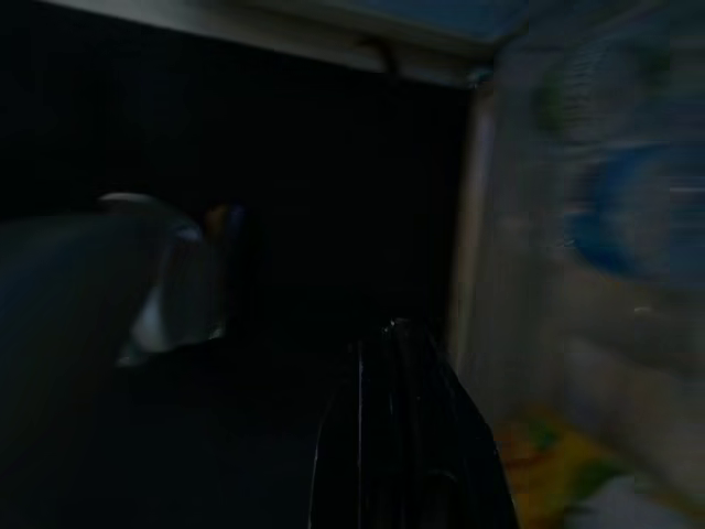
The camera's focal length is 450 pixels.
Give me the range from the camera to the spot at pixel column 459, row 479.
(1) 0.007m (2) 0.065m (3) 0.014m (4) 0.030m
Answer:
(2) 0.065m
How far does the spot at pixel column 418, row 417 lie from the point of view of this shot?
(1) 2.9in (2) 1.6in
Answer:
(1) 2.9in
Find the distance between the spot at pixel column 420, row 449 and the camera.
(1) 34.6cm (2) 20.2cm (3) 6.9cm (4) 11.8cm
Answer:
(3) 6.9cm
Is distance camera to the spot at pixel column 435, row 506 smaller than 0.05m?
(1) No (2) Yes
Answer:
(1) No
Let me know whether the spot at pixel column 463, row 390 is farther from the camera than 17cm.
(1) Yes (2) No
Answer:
(2) No
